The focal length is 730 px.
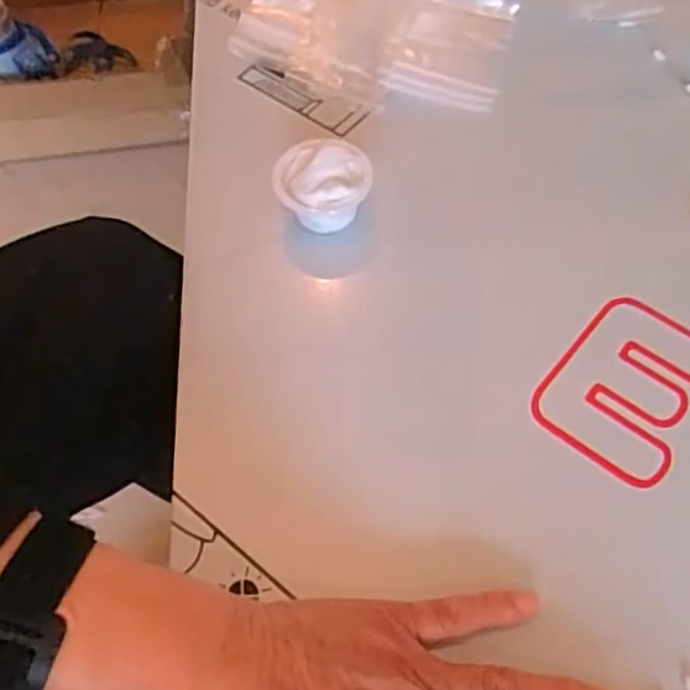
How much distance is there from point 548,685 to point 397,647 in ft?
0.198

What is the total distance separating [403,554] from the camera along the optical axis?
0.328 meters

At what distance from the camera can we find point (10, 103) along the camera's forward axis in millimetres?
1031

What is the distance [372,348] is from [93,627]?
7.77 inches

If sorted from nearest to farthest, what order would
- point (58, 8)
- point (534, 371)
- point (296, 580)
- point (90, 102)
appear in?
1. point (296, 580)
2. point (534, 371)
3. point (90, 102)
4. point (58, 8)

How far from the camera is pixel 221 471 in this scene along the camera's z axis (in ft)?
1.161

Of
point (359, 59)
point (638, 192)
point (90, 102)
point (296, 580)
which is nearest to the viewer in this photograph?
point (296, 580)

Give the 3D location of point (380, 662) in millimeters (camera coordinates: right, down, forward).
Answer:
(14, 122, 280)

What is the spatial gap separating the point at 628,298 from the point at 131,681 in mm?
294

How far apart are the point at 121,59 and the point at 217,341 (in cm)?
93.0

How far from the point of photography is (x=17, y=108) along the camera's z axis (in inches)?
41.01

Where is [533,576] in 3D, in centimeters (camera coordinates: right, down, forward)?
(8.3, 10.2, 32.0)

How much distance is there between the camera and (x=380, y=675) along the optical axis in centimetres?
27.6

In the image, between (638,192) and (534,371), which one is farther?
(638,192)

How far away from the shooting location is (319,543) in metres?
0.334

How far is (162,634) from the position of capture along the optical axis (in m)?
0.254

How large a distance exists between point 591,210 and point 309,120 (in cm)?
18.3

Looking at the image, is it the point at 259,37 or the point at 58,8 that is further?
the point at 58,8

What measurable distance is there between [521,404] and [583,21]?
0.935ft

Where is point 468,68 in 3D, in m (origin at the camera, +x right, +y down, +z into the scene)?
(0.079, -0.178, 0.474)

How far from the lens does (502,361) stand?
0.373m

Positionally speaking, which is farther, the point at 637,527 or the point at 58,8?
the point at 58,8

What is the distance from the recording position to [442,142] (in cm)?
44.6
